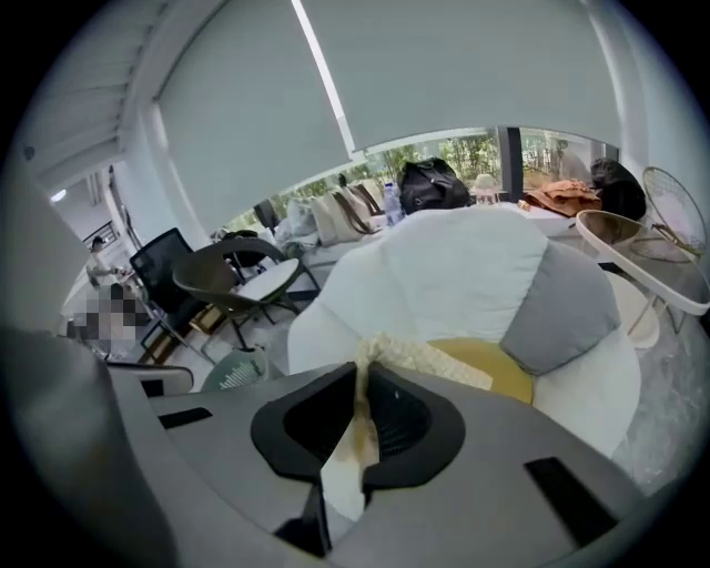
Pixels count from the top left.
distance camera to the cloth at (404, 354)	4 inches
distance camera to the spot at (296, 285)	44 inches
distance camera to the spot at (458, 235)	16 inches
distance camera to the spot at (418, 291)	18 inches
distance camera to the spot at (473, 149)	29 inches
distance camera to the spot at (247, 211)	42 inches
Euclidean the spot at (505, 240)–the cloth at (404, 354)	17 inches
